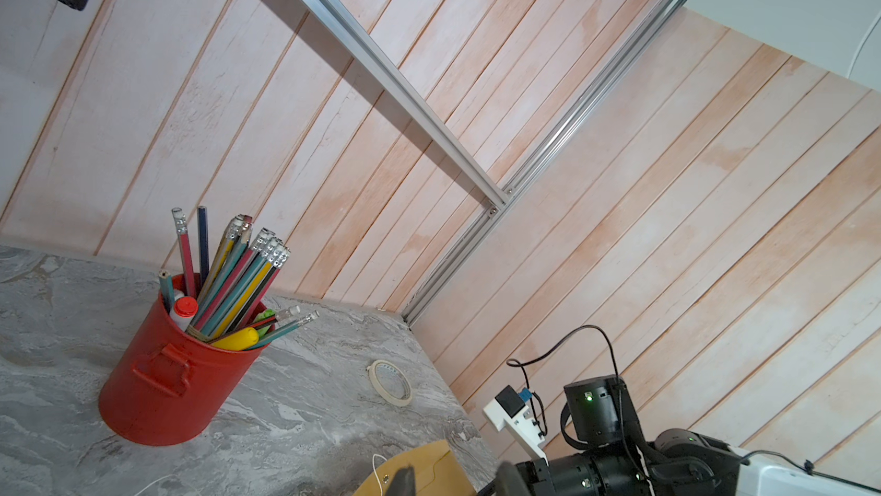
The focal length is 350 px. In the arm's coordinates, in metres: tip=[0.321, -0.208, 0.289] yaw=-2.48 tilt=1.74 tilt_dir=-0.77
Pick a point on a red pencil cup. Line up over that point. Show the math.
Red pencil cup: at (173, 379)
Where the gripper would land: below the image
Gap right in the image ≈ -0.130 m
Gap up in the image ≈ 0.173 m
Image right, in the arm's axes = (cos(yaw), sin(yaw)) = (cos(-2.48), sin(-2.48)) = (-0.789, -0.614)
Image up, in the arm's axes = (-sin(yaw), cos(yaw)) = (0.614, -0.789)
Move = gap right × image right + gap up × image up = -0.130 × (-0.789, -0.614) + 0.173 × (0.614, -0.789) = (0.209, -0.057) m
Goal = tip + move = (0.321, -0.208) + (0.209, -0.057) = (0.530, -0.265) m
Length of the move = √(0.209² + (-0.057)²) = 0.217 m
Lined up to begin with (within 0.02 m)? 0.217 ≥ 0.02, so no
